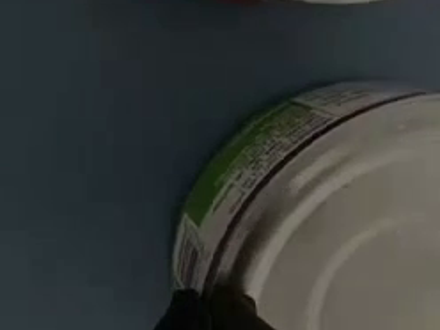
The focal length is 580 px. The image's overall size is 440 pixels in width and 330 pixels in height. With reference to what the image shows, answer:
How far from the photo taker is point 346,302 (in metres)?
0.13

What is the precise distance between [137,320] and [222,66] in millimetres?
60

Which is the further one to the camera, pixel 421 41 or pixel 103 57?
pixel 421 41

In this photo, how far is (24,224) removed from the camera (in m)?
0.12

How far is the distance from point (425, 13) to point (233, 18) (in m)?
0.04

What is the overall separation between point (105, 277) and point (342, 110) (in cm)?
6.1

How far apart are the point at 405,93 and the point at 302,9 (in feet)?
0.09

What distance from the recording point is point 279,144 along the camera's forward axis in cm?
11.7

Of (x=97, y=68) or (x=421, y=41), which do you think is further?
(x=421, y=41)

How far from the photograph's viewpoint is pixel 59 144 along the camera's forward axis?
0.382 ft

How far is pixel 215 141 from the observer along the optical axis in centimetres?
12.7

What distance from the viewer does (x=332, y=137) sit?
0.12 metres

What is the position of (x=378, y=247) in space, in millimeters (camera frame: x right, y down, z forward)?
(33, 18, 128)

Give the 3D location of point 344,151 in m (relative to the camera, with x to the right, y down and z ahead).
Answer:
(0.024, -0.002, 0.117)

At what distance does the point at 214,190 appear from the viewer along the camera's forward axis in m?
0.12

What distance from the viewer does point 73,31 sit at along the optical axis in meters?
0.11

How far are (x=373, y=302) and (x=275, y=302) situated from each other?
2.4 centimetres

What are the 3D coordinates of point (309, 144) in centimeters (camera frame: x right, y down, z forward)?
(1.7, -0.4, 11.4)

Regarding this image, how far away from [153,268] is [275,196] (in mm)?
34

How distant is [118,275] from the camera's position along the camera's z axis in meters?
0.13
